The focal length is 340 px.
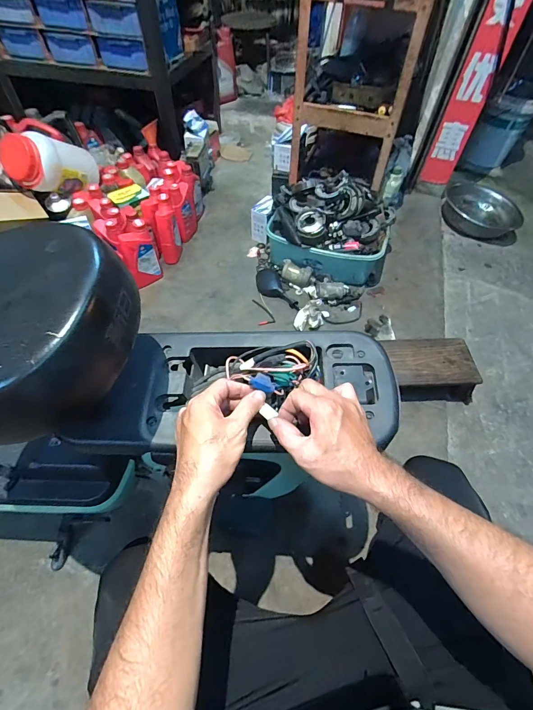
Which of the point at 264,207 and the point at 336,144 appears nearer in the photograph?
the point at 264,207

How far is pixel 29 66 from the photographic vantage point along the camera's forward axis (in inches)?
61.29

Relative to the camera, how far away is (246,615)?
0.467m

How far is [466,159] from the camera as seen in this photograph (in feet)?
7.380

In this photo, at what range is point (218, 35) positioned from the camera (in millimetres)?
1854

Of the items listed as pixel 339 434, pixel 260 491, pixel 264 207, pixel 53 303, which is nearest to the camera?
pixel 53 303

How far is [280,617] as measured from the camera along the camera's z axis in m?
0.466

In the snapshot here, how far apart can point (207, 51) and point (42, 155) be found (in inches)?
44.62

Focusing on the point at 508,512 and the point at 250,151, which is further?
the point at 250,151

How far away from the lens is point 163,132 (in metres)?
1.489

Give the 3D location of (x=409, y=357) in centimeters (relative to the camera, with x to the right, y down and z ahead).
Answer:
(42.3, 0.6, 100.4)

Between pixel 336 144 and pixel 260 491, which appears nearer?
pixel 260 491

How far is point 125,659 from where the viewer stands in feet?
0.841

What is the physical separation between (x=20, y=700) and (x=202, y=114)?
7.980ft

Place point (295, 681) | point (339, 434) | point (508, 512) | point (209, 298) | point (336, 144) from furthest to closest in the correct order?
point (336, 144), point (209, 298), point (508, 512), point (295, 681), point (339, 434)

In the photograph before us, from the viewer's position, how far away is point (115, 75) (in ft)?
4.467

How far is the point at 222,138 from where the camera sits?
6.992 feet

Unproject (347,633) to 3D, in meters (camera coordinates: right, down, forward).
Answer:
(0.105, 0.361, 0.440)

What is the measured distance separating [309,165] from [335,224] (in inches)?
24.34

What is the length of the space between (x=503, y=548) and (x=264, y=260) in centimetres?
128.1

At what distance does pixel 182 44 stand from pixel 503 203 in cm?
173.2

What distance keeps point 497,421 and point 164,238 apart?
1334 mm

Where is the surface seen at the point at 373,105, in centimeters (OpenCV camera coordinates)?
(39.7, -92.5, 126.0)
